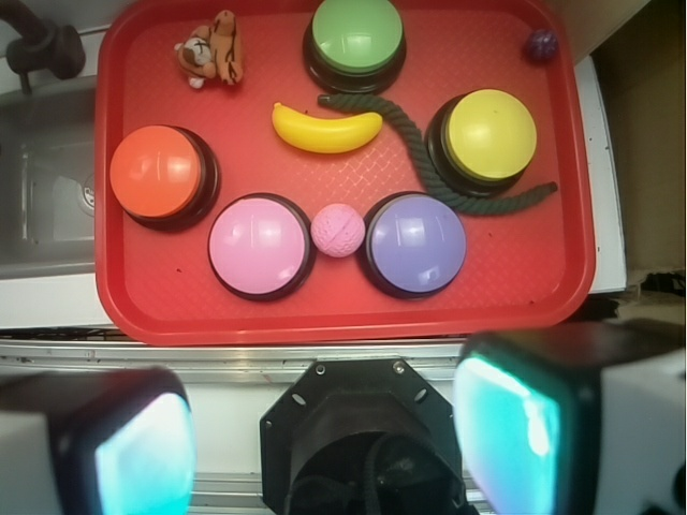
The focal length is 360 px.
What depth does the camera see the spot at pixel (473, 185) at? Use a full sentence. From where the picture was taken, the spot at pixel (473, 185) is about 0.272 metres away.
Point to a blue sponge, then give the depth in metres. I can't find the blue sponge in this picture.
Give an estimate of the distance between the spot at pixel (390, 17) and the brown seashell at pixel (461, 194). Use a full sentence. I can't find the brown seashell in this picture.
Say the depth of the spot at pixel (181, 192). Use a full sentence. As far as I can tell, the spot at pixel (181, 192) is 0.262 metres from the camera.
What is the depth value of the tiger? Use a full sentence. The z-distance from the camera to the tiger is 0.265 metres.
